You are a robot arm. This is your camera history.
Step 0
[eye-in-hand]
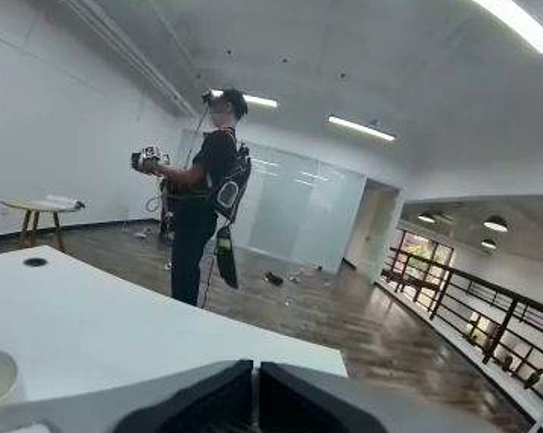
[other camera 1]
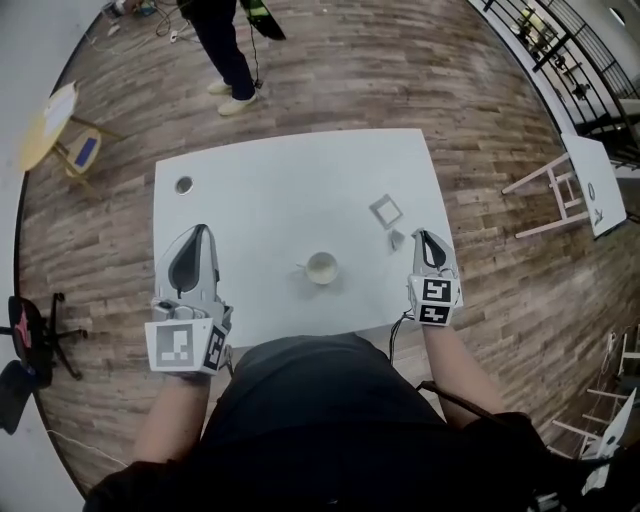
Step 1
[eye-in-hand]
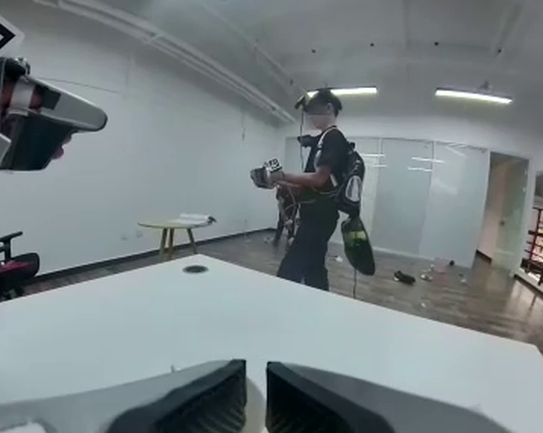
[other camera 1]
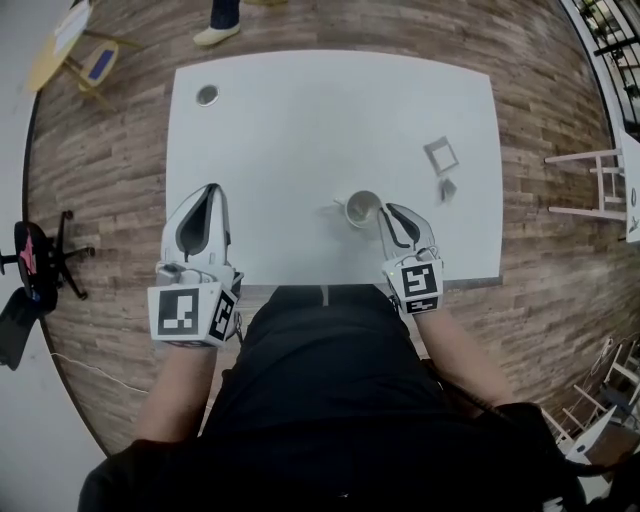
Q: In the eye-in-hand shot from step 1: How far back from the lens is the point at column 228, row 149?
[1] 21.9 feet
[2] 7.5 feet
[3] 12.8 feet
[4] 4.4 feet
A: 3
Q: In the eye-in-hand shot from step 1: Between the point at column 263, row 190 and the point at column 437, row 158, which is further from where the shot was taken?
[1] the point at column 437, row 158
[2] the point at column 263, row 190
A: 2
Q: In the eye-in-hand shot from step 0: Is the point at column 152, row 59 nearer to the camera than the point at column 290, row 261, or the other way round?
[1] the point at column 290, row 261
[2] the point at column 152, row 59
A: 2
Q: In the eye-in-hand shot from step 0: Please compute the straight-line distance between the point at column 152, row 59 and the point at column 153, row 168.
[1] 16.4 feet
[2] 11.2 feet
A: 2
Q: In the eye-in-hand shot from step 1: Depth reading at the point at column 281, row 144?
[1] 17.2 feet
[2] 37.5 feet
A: 1
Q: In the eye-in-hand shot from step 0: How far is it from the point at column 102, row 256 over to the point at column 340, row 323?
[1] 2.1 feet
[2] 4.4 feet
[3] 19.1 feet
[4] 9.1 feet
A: 4
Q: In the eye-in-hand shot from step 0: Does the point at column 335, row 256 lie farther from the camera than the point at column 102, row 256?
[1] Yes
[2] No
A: 1
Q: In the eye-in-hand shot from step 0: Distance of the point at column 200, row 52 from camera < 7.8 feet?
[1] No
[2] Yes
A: 1
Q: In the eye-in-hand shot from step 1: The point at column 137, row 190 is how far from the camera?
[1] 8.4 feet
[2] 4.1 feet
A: 1
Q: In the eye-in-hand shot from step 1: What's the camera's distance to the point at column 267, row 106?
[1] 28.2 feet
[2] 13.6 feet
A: 2
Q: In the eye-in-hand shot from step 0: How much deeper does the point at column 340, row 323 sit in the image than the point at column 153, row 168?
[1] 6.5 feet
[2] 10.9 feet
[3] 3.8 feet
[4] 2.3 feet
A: 3
